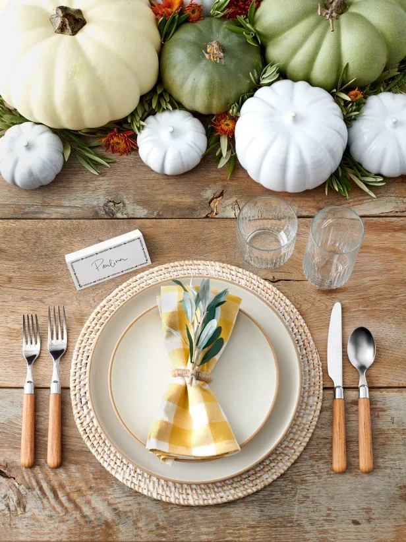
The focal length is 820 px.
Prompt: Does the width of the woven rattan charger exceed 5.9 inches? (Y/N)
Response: Y

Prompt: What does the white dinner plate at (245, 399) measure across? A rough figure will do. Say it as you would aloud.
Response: eleven inches

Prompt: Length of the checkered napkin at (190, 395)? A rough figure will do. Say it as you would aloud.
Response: nine inches

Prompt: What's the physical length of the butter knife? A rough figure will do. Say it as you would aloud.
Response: nine inches

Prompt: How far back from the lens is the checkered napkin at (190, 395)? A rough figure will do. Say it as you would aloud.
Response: forty-three inches

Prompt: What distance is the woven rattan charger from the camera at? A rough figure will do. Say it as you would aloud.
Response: forty-four inches

